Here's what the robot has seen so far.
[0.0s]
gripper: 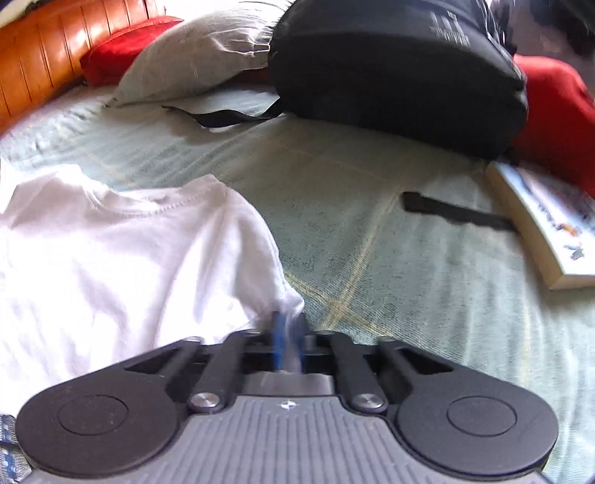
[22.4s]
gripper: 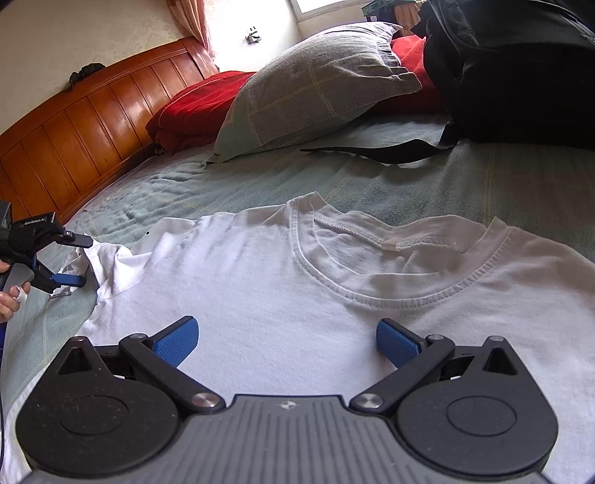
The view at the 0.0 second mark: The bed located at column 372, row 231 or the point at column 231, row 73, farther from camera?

point at column 231, row 73

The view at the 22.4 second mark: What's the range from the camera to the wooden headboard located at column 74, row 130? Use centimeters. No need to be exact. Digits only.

85

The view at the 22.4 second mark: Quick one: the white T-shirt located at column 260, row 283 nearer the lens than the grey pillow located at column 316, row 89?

Yes

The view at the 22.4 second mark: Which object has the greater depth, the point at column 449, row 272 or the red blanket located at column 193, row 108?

red blanket located at column 193, row 108

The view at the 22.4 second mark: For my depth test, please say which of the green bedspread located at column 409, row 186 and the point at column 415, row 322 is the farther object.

green bedspread located at column 409, row 186

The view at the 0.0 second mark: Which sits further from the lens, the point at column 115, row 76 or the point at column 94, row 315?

point at column 115, row 76

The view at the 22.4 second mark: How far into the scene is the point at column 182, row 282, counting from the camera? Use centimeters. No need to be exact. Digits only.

24

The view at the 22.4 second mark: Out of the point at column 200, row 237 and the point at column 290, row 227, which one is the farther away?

point at column 200, row 237

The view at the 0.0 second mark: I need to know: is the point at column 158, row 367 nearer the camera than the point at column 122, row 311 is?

Yes

